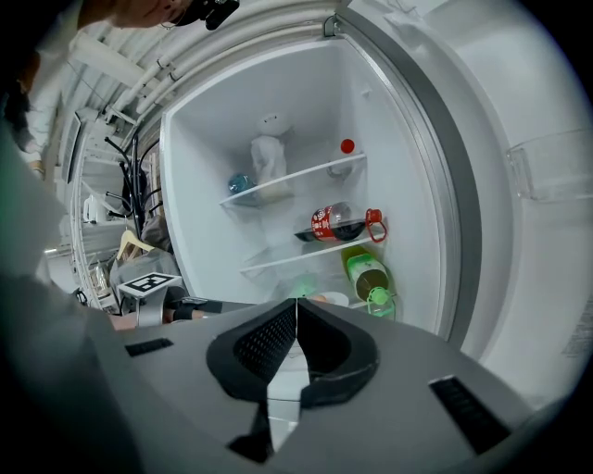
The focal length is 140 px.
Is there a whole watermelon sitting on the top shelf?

No, there is no watermelon on the top shelf.

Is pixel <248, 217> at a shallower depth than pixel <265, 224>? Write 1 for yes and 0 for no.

1

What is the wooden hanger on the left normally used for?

It is normally used for hanging up clothes.

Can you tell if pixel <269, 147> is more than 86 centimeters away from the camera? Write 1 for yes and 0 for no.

0

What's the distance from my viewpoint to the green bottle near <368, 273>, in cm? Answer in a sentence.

The distance between the lens and the green bottle near <368, 273> is 31.9 centimeters.

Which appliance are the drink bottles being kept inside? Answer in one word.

Fridge

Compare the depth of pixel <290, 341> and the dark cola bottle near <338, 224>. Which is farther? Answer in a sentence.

Between pixel <290, 341> and the dark cola bottle near <338, 224>, the more distant from the lens is the dark cola bottle near <338, 224>.

